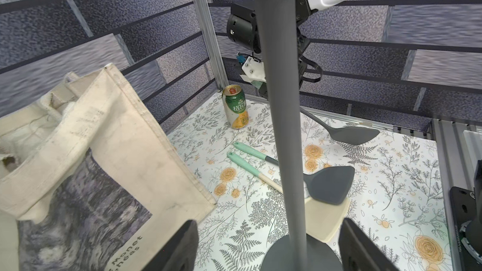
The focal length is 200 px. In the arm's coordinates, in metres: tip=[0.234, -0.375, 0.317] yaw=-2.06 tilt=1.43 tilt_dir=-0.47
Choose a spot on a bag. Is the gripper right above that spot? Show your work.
Bag: pixel (80, 170)
Going straight down, the gripper lands: below the image
Error right in the image ~ -0.219 m
Error up in the image ~ 0.103 m
Image right, in the arm's axes = (cos(yaw), sin(yaw)) = (cos(-2.06), sin(-2.06)) = (-0.470, -0.883)
Image up, in the arm's axes = (-sin(yaw), cos(yaw)) = (0.883, -0.470)
Move = error right * image right + error up * image up = -0.219 * (-0.470, -0.883) + 0.103 * (0.883, -0.470) = (0.194, 0.145) m
New position = tip + move = (0.234, -0.375) + (0.194, 0.145) = (0.428, -0.230) m
Distance to move = sqrt(0.194**2 + 0.145**2) = 0.242 m
Lined up (within 0.02 m)? 0.242 >= 0.02, so no
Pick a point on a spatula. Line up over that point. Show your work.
Spatula: pixel (329, 183)
Going straight down, the gripper lands: below the image
Error right in the image ~ 0.095 m
Error up in the image ~ 0.217 m
Image right, in the arm's axes = (cos(yaw), sin(yaw)) = (cos(-2.06), sin(-2.06)) = (-0.470, -0.883)
Image up, in the arm's axes = (-sin(yaw), cos(yaw)) = (0.883, -0.470)
Move = error right * image right + error up * image up = 0.095 * (-0.470, -0.883) + 0.217 * (0.883, -0.470) = (0.147, -0.186) m
New position = tip + move = (0.234, -0.375) + (0.147, -0.186) = (0.381, -0.561) m
Distance to move = sqrt(0.147**2 + (-0.186)**2) = 0.237 m
Lined up before moving (within 0.02 m)? 0.237 >= 0.02, so no
